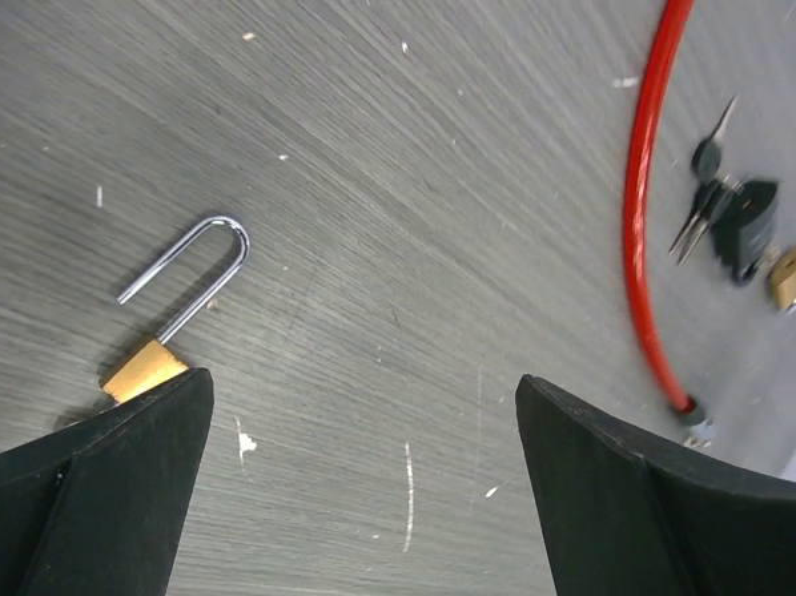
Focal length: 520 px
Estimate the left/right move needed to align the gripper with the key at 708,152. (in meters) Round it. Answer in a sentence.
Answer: To be in line with the key at 708,152, the fingertips should slide 0.24 meters right.
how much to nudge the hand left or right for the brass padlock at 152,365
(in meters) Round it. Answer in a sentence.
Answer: The left/right gap between the gripper fingers and the brass padlock at 152,365 measures 0.08 meters left.
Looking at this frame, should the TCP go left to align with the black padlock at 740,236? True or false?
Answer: False
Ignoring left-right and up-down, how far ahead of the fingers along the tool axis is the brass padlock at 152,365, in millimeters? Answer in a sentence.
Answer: Looking down the gripper's axis, the fingertips are behind the brass padlock at 152,365 by 29 millimeters.
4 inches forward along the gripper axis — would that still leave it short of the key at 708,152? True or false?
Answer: True
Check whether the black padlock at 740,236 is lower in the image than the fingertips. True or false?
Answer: False.
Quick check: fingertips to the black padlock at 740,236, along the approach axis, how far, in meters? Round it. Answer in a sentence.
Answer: In the pointing direction, the distance still to close between the jaws and the black padlock at 740,236 is 0.21 meters.
